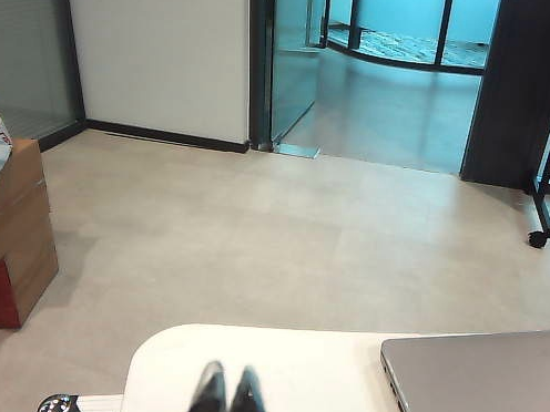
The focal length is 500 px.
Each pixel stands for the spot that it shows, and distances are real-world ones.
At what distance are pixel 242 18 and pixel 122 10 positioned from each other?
0.633m

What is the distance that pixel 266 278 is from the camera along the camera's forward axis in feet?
5.496

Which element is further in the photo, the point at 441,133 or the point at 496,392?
the point at 441,133

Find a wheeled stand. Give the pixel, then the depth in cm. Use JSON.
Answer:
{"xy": [539, 238], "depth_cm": 187.8}

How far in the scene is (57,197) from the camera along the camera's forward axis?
2137mm

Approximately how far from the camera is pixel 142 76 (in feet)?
8.623

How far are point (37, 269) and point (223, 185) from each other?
940 mm

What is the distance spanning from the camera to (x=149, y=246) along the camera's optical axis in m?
1.828

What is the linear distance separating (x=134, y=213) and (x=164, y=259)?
371 millimetres

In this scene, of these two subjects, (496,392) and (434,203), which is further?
(434,203)

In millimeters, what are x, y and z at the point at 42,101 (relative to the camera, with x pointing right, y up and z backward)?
(-1168, 528, -2541)

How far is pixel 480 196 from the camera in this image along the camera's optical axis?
2.260 metres

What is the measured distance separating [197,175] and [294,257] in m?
0.802

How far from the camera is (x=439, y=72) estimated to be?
2.930 m

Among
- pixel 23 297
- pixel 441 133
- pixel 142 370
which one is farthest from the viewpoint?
pixel 441 133

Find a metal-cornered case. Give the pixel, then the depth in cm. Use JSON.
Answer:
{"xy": [61, 410], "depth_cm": 58.8}

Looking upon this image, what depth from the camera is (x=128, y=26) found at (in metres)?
2.516

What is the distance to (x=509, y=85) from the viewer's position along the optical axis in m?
2.152

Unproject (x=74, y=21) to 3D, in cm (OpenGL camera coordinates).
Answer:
(-103.6, 95.7, -260.2)
